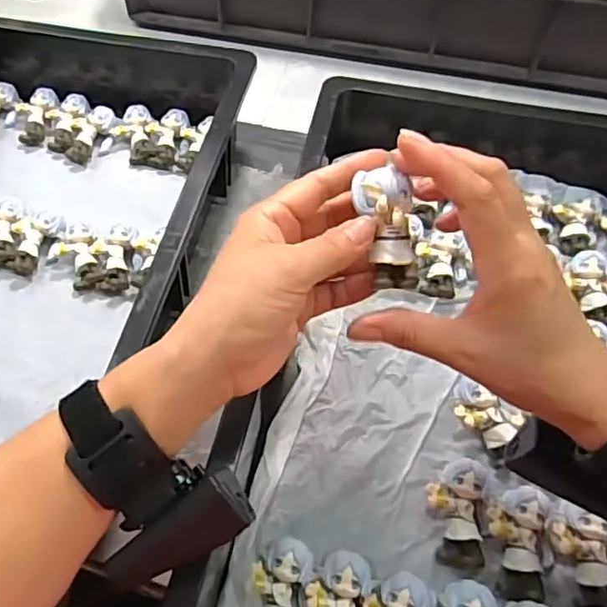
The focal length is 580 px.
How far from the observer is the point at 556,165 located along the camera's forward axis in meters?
0.534

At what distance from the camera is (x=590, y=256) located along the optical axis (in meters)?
0.468

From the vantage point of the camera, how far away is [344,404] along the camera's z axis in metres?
0.419

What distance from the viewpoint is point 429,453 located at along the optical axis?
1.354 feet

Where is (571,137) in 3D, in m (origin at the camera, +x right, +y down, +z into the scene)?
(0.224, -0.142, 0.526)

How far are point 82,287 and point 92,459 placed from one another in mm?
238

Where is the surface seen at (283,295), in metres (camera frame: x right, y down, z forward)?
(-0.010, -0.004, 0.254)

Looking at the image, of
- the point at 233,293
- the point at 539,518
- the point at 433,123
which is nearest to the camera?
the point at 233,293

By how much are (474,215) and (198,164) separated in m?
0.222

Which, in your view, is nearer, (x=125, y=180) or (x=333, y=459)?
(x=333, y=459)

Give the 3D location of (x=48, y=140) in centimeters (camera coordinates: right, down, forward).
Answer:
(-23.9, -15.2, 51.2)

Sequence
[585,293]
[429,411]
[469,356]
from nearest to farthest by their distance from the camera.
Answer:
[469,356]
[429,411]
[585,293]

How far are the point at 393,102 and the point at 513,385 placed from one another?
0.345 m

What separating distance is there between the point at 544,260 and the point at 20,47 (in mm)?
525

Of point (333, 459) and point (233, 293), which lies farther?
point (333, 459)

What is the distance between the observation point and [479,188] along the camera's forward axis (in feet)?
0.859

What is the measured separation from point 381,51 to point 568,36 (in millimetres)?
170

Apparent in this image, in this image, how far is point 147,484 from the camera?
0.253m

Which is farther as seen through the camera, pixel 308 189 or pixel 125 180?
pixel 125 180

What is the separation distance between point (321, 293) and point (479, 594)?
0.624ft

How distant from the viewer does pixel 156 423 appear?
0.245 meters

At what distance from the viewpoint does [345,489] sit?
15.41 inches

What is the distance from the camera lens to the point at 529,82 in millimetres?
604
